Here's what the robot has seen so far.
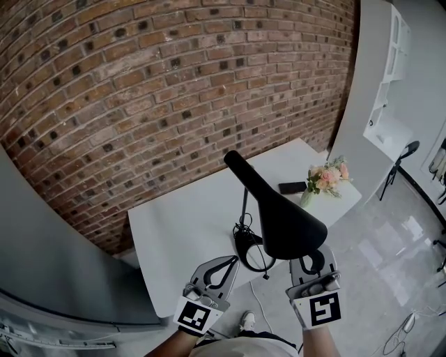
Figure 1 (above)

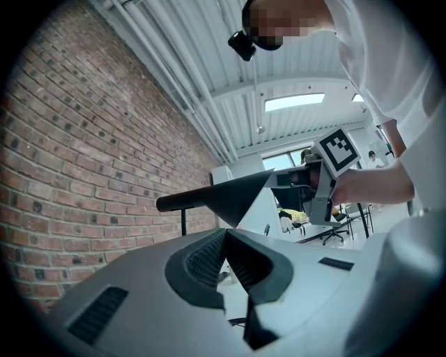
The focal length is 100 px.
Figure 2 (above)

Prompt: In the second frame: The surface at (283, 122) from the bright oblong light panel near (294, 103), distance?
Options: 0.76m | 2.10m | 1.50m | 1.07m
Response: 1.07m

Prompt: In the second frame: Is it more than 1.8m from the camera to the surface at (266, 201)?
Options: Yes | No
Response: Yes

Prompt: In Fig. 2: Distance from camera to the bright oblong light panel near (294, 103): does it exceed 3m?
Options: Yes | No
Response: No

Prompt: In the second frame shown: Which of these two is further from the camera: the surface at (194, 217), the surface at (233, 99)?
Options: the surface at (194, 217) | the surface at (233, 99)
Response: the surface at (233, 99)

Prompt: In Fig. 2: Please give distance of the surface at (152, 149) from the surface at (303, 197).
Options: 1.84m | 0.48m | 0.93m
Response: 0.93m

